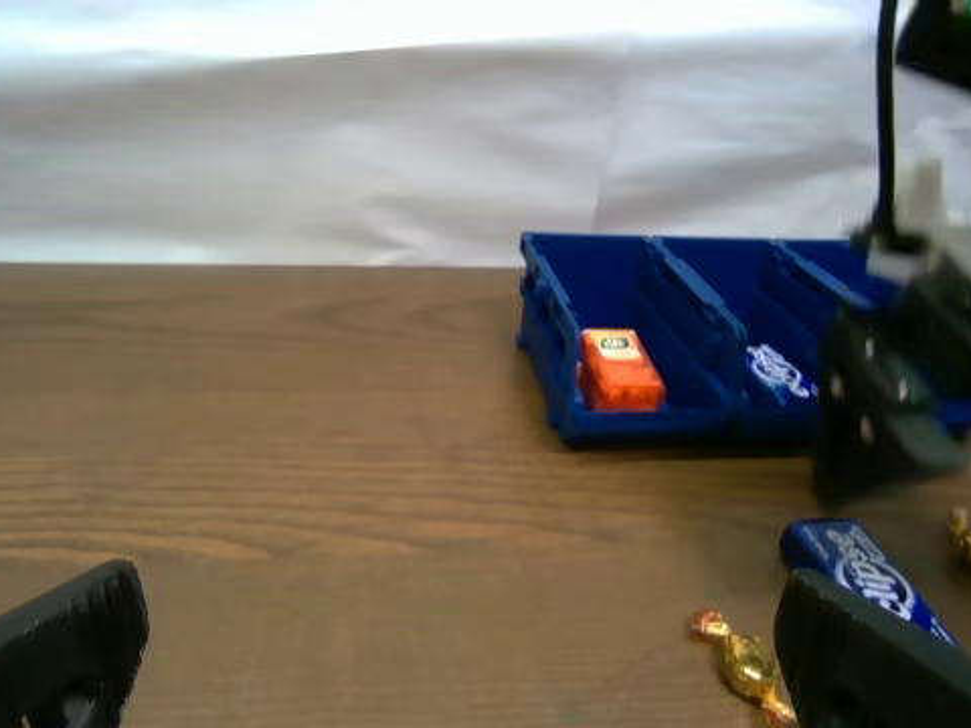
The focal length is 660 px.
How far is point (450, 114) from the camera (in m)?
0.550
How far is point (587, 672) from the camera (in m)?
0.276
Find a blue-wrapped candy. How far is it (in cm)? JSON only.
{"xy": [777, 373], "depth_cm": 43.6}
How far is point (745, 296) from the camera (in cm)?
51.8
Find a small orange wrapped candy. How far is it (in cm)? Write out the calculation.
Location: (618, 373)
Opposite edges: (577, 370), (656, 370)
Span in pixels = 656 - 577 = 79 px
Physical span ≈ 4.7 cm
Distance = focal length · physical span / span in pixels = 660 · 4.7 / 79 = 39.3 cm
